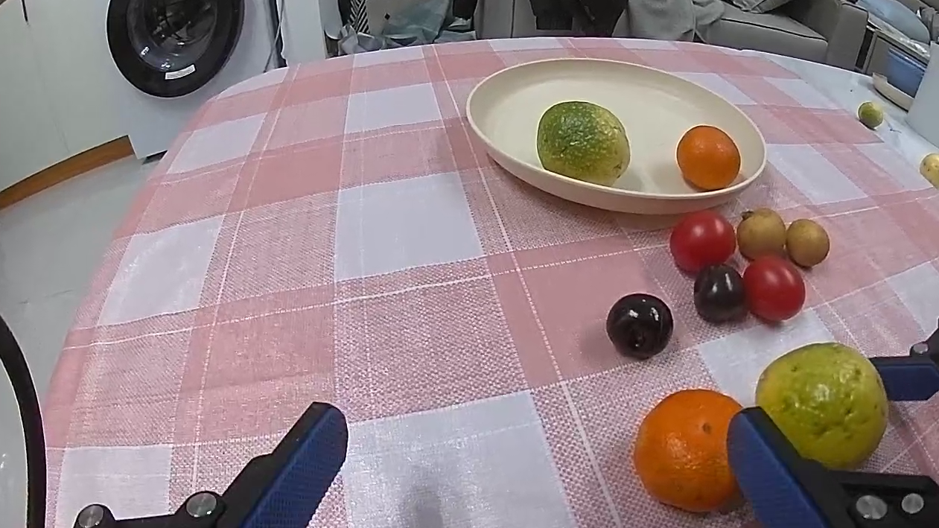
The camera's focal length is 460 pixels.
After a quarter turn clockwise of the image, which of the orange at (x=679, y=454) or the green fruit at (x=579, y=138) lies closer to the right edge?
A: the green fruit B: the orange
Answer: A: the green fruit
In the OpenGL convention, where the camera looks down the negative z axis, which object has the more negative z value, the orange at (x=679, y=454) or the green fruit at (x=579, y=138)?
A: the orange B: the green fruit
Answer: B: the green fruit
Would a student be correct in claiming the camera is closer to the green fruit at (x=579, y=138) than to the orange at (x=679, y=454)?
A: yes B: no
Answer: B: no
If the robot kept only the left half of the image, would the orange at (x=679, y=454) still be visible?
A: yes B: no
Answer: B: no
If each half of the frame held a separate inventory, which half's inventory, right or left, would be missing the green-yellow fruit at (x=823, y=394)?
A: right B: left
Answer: B: left
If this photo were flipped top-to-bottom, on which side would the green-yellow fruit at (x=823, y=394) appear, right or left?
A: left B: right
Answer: B: right
